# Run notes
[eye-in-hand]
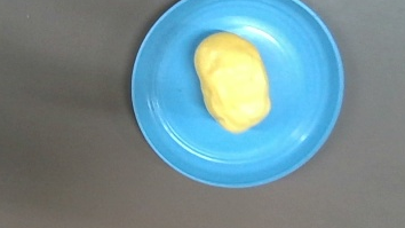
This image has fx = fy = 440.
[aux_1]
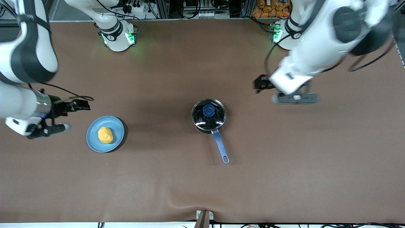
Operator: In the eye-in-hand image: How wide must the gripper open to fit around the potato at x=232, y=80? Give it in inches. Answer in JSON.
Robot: {"estimate_in": 2.3}
